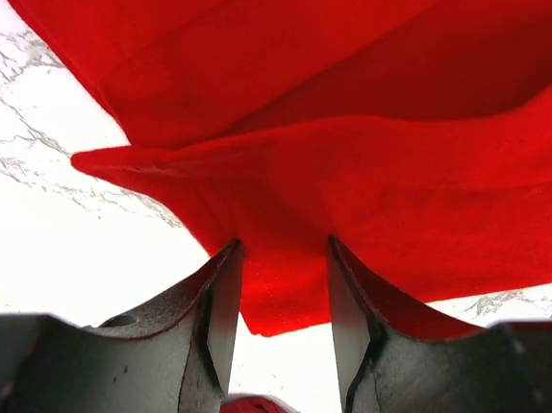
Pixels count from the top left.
how far do the fingers have to go forward to get to the red cloth at (393,110)
[millimetres] 10 mm.
How far to the side of the end effector does the red cloth at (393,110) lie, in millimetres? 33 mm right.
